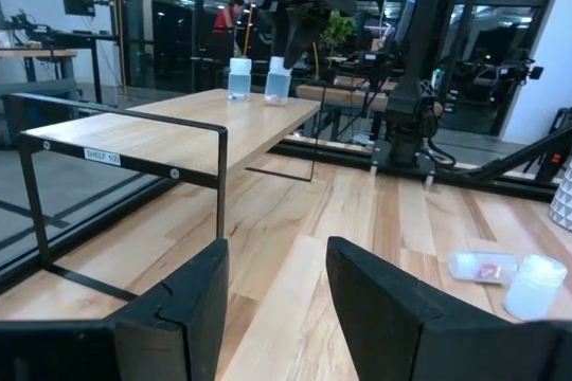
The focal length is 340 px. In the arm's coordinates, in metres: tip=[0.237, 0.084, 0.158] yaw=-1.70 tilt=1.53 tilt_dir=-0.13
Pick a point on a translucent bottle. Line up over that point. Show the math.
Translucent bottle: at (279, 78)
Spot straight below the gripper: below the image
Gap right in the image: about 0.034 m
Gap up in the image: about 0.430 m
Image right, in the arm's axes = (cos(yaw), sin(yaw)) = (cos(-1.70), sin(-1.70)) = (-0.129, -0.992)
Image up, in the arm's axes = (-sin(yaw), cos(yaw)) = (0.992, -0.129)
Move = gap right * image right + gap up * image up = 0.034 * (-0.129, -0.992) + 0.430 * (0.992, -0.129) = (0.422, -0.089) m
New position = tip + move = (0.237, 0.084) + (0.422, -0.089) = (0.659, -0.005) m
Distance to move = sqrt(0.422^2 + (-0.089)^2) = 0.431 m
Already lined up (within 0.02 m)? 0.431 >= 0.02, so no
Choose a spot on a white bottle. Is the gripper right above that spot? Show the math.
White bottle: at (537, 282)
Spot straight below the gripper: below the image
Gap right in the image: about 0.277 m
Gap up in the image: about 0.174 m
Image right, in the arm's axes = (cos(yaw), sin(yaw)) = (cos(-1.70), sin(-1.70)) = (-0.129, -0.992)
Image up, in the arm's axes = (-sin(yaw), cos(yaw)) = (0.992, -0.129)
Move = gap right * image right + gap up * image up = 0.277 * (-0.129, -0.992) + 0.174 * (0.992, -0.129) = (0.137, -0.297) m
New position = tip + move = (0.237, 0.084) + (0.137, -0.297) = (0.374, -0.213) m
Distance to move = sqrt(0.137^2 + (-0.297)^2) = 0.327 m
Lined up (within 0.02 m)? 0.327 >= 0.02, so no
